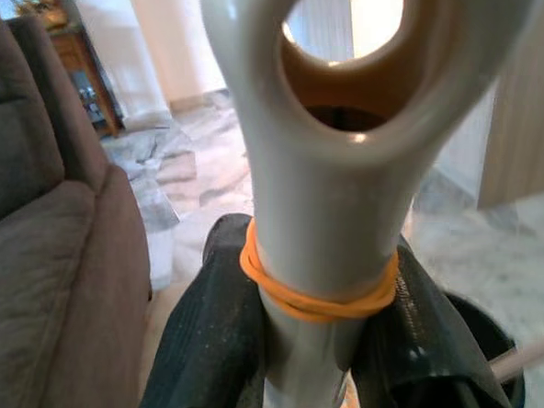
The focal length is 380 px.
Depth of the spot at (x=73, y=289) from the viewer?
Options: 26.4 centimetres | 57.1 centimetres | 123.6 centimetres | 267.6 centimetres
57.1 centimetres
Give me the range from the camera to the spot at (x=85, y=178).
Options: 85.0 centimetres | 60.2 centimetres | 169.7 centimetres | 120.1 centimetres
85.0 centimetres
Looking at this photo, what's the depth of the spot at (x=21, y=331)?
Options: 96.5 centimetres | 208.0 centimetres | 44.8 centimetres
44.8 centimetres
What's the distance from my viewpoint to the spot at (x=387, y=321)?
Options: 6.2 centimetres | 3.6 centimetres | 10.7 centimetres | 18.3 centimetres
6.2 centimetres
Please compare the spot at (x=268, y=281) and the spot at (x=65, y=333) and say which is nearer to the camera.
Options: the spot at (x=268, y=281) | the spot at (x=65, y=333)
the spot at (x=268, y=281)
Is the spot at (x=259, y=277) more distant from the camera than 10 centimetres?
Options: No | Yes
No
